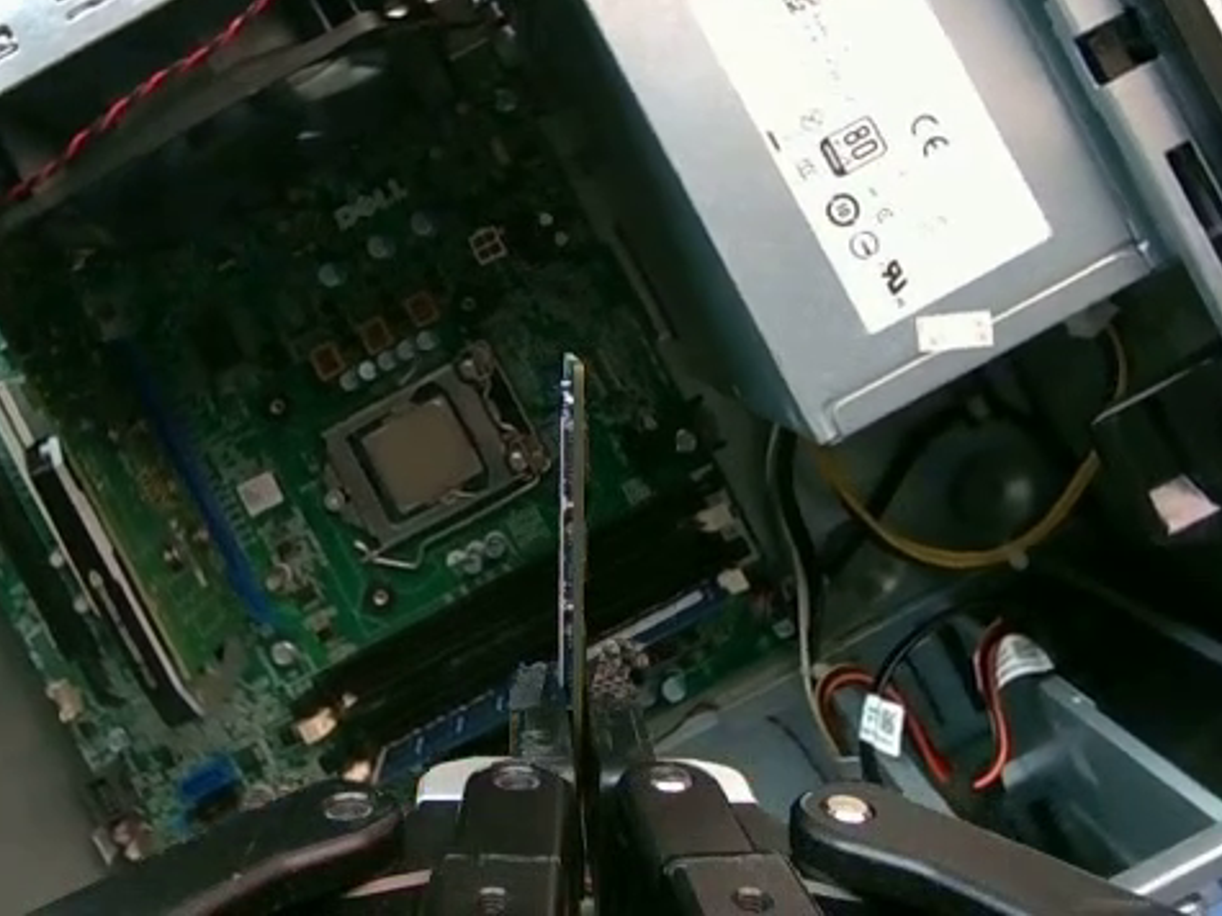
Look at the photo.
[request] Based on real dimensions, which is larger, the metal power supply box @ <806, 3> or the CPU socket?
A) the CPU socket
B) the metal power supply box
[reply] B) the metal power supply box
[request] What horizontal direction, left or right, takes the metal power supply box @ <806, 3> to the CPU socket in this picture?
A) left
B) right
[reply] A) left
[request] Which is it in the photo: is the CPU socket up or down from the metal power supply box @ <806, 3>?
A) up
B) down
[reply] B) down
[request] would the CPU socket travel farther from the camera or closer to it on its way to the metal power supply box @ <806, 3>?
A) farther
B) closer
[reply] B) closer
